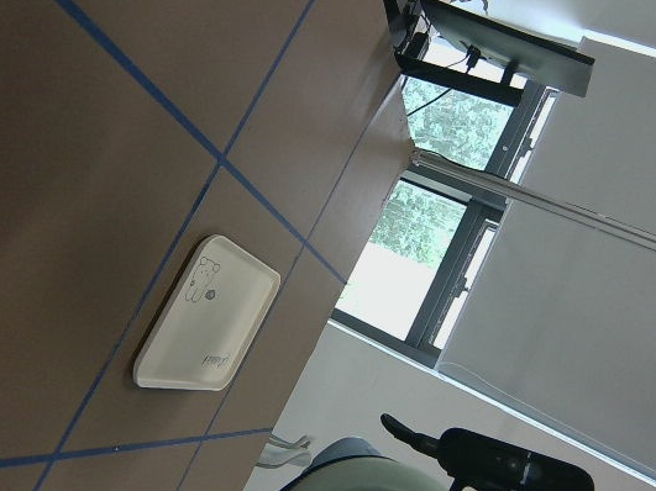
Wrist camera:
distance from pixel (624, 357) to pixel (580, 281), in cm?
Looks like 32.3 centimetres.
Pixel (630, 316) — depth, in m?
That's 2.211 metres.
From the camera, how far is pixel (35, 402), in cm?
About 59.7 centimetres from the camera.
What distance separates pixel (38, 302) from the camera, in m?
About 0.543 metres from the camera.
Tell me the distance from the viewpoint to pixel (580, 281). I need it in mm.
Somewhere near 2285 millimetres.
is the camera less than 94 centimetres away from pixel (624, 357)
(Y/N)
N
